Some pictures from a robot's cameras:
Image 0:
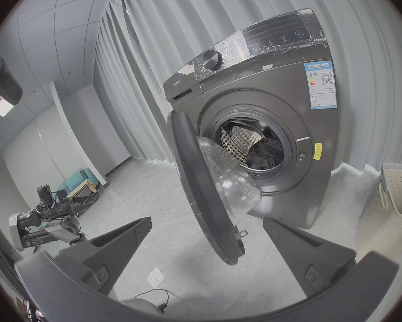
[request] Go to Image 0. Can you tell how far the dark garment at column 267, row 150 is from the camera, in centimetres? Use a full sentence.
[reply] Measured from the camera, the dark garment at column 267, row 150 is 48.0 centimeters away.
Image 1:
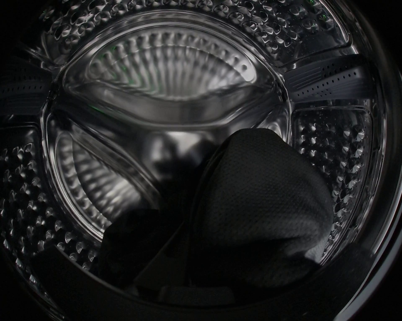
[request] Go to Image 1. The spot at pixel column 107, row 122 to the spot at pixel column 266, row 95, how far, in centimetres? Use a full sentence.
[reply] Measured in 3D, the distance from the spot at pixel column 107, row 122 to the spot at pixel column 266, row 95 is 26.0 centimeters.
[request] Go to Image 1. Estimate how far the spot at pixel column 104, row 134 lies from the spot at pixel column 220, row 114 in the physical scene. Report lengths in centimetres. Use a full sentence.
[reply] From the spot at pixel column 220, row 114 to the spot at pixel column 104, row 134 it is 14.2 centimeters.
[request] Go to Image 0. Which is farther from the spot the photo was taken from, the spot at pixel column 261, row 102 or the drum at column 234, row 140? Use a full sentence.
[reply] Between the drum at column 234, row 140 and the spot at pixel column 261, row 102, the one that lies farther from the camera is the drum at column 234, row 140.
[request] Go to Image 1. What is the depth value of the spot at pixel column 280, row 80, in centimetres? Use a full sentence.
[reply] Seen from the camera, the spot at pixel column 280, row 80 lies at a depth of 16.5 centimeters.
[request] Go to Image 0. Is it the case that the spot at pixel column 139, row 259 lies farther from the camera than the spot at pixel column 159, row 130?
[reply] Nope
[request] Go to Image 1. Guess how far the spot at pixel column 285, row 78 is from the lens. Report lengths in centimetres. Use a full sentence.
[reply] The range from the camera to the spot at pixel column 285, row 78 is 15.2 centimeters.
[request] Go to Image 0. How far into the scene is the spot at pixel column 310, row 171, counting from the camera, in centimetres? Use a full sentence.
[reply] From where the picture was taken, the spot at pixel column 310, row 171 is about 29.3 centimeters away.
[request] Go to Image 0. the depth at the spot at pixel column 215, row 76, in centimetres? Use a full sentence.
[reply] The spot at pixel column 215, row 76 sits 30.8 centimeters from the camera.
